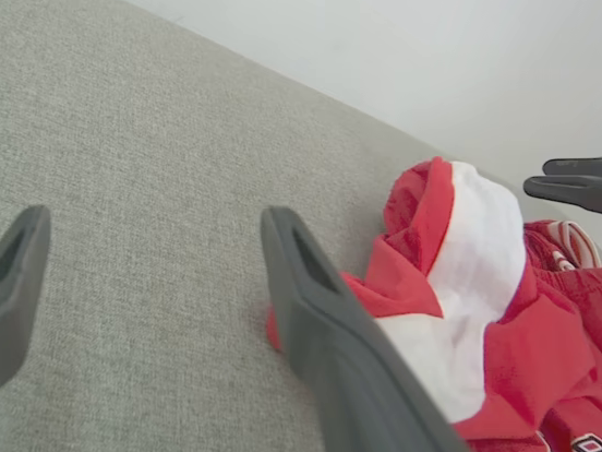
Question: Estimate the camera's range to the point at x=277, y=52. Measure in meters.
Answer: About 0.635 meters.

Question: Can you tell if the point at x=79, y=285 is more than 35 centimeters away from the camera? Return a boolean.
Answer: false

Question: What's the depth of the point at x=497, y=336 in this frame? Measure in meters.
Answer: 0.253 meters.

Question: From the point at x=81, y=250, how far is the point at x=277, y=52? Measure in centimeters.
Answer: About 49.9 centimeters.

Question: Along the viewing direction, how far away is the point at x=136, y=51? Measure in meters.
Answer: The point at x=136, y=51 sits about 0.309 meters away.

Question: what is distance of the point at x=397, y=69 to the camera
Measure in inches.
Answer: Looks like 27.6 inches.

